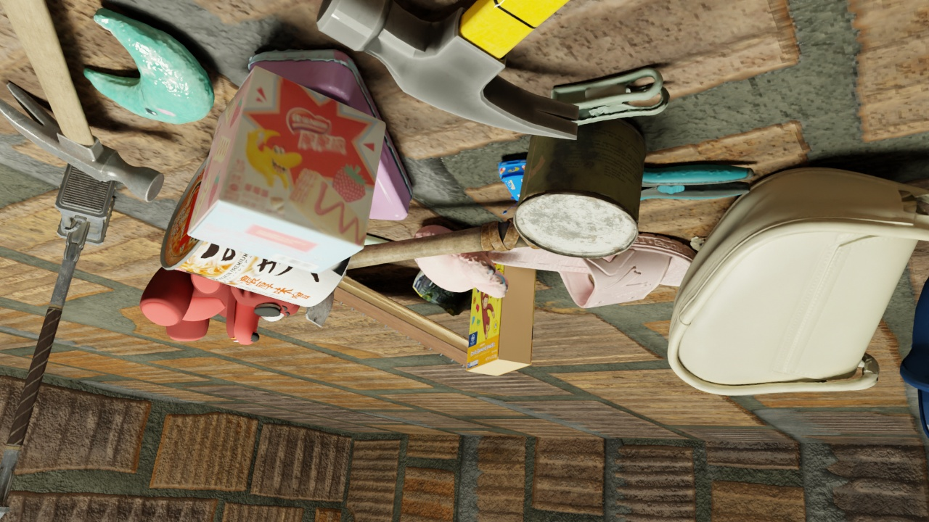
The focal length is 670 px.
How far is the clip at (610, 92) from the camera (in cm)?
44.2
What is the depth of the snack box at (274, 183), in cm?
43.4
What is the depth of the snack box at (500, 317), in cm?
76.8
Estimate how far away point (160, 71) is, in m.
0.45
